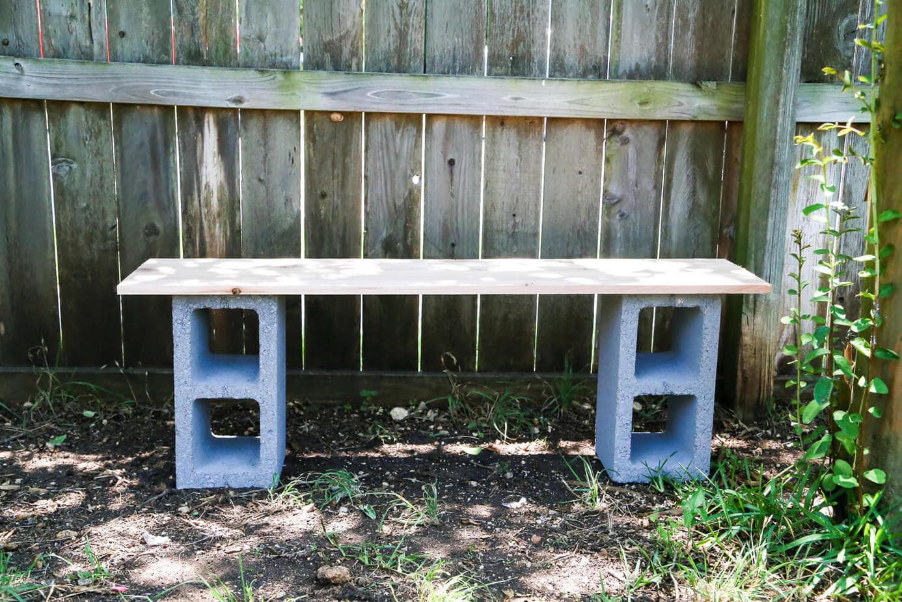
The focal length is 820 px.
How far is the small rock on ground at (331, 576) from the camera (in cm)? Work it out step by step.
Edges: (315, 575), (351, 575)
True span ≈ 9.5 cm
Span in the image = 351 - 315 = 36 px
Depth = focal length * true span / span in the image = 820 * 9.5 / 36 = 216.4 cm
